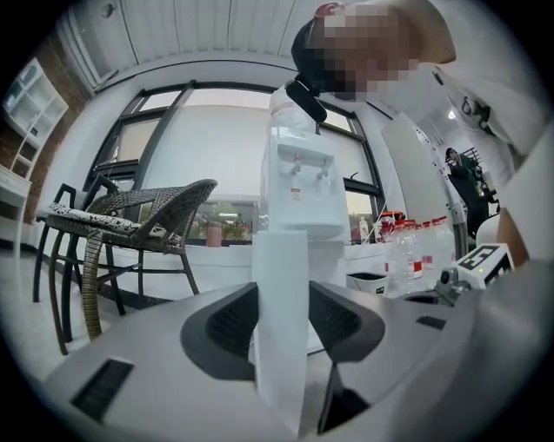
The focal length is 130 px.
Need the camera-distance difference: the spot at pixel 357,196 minus the spot at pixel 161,201. Measure in inches.

about 47.2 inches

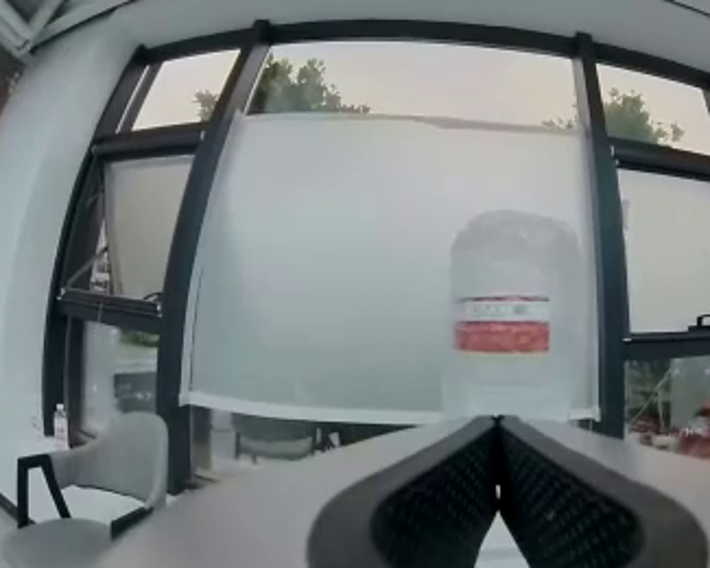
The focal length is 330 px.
Need the camera-distance difference: the spot at pixel 560,38 minus the spot at pixel 634,234. Measure in inches.

about 8.3 inches

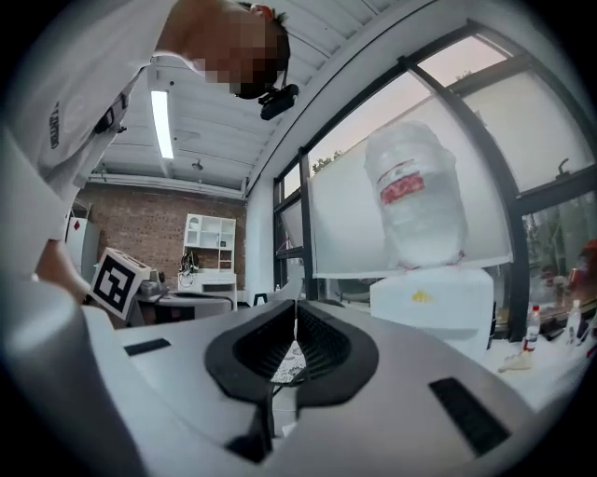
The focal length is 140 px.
Need the camera-distance difference: the spot at pixel 210,225 minus the spot at pixel 294,139. Measure in inches.

about 32.4 inches

